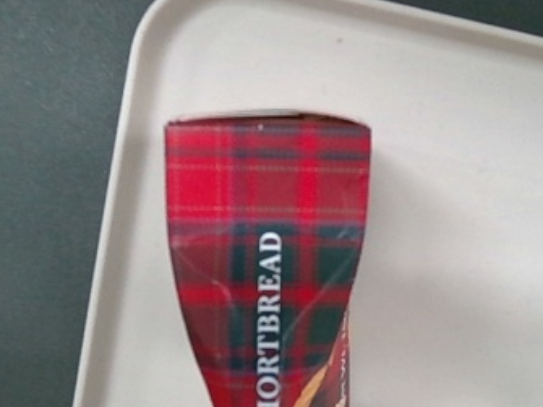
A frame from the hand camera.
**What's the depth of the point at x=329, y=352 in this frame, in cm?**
12.7

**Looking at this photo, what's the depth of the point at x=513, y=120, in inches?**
9.2

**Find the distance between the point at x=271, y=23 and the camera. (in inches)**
9.0

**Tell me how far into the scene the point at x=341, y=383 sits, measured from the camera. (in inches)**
6.3

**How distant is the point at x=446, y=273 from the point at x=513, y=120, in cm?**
6.2

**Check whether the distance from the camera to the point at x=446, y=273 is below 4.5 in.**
no

